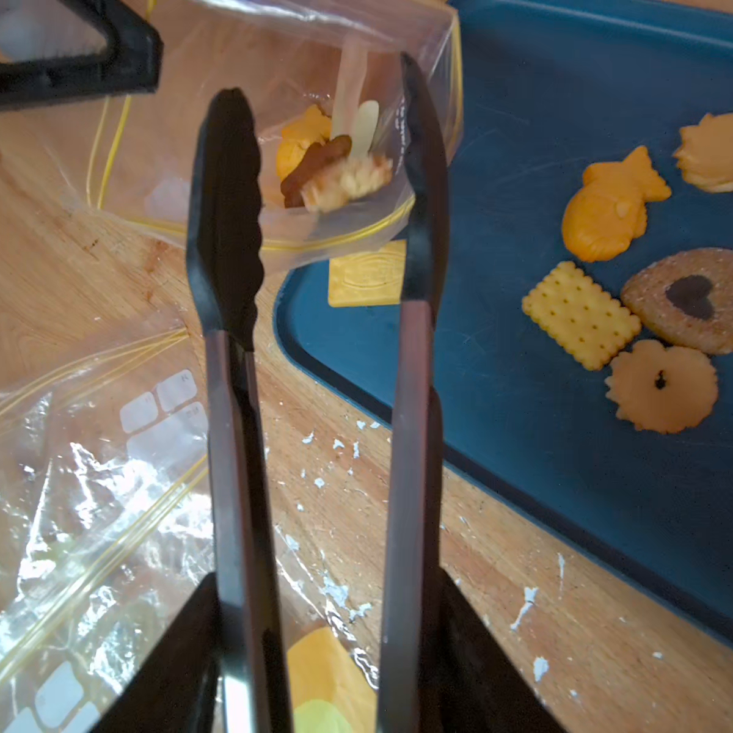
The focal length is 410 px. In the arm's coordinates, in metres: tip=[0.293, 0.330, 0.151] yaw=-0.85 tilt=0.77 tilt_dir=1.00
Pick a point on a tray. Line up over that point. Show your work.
Tray: pixel (642, 96)
Where the gripper would land: (328, 591)
Error right in the picture ≈ 0.147 m
Error up in the picture ≈ 0.219 m
Picture right, in the arm's axes = (cos(yaw), sin(yaw)) = (cos(-0.85), sin(-0.85)) = (0.660, -0.751)
Picture up, in the arm's axes = (-sin(yaw), cos(yaw)) = (0.751, 0.660)
Move = error right * picture right + error up * picture up = 0.147 * (0.660, -0.751) + 0.219 * (0.751, 0.660) = (0.261, 0.034) m
Target = tip + move = (0.293, 0.330) + (0.261, 0.034) = (0.554, 0.364) m
Distance to move = sqrt(0.261^2 + 0.034^2) = 0.263 m
Lined up to begin with (within 0.02 m)? 0.263 >= 0.02, so no
